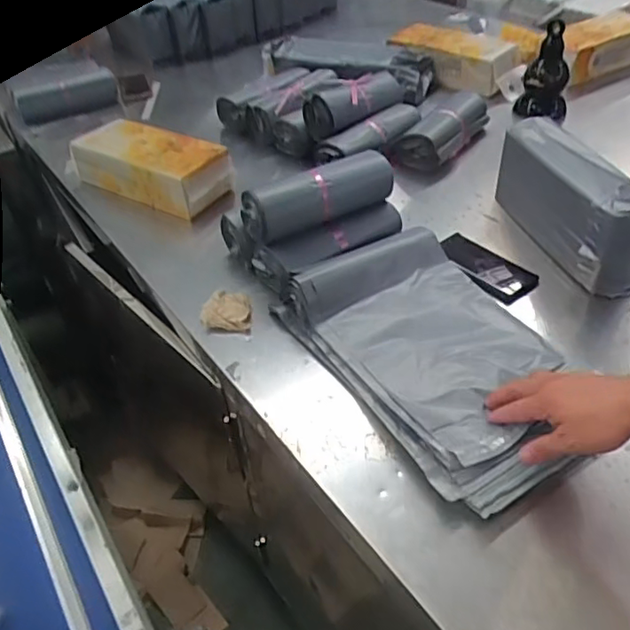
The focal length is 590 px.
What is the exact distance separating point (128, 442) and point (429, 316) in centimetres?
115.4

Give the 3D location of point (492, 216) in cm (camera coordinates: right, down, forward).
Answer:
(31.6, -17.6, 104.8)

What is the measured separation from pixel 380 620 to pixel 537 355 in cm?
50.8

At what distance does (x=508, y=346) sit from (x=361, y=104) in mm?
702

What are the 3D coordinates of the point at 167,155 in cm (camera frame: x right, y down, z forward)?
(-28.4, -30.6, 113.5)

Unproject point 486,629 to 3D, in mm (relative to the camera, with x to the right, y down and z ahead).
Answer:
(159, 291, 545)

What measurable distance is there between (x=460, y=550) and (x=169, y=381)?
786 millimetres

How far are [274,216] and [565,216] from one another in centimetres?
42.4

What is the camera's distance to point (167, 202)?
44.47 inches

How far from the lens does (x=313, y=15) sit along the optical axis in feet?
7.214

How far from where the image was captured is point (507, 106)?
1.421 meters

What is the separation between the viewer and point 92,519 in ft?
2.677

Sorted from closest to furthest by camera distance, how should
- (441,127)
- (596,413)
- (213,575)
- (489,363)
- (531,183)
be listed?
(596,413) → (489,363) → (531,183) → (441,127) → (213,575)

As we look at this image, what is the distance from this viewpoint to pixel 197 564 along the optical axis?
1.472 meters

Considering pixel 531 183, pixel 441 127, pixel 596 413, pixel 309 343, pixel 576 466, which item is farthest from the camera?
pixel 441 127

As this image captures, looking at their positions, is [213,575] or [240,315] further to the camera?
[213,575]

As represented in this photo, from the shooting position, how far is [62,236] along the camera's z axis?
152.9 cm

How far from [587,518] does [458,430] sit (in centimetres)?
15.5

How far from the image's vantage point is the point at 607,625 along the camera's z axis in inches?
21.29

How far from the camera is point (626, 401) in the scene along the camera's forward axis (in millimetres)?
543

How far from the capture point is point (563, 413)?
573 mm

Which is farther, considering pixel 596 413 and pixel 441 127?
pixel 441 127

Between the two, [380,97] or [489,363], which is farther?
[380,97]
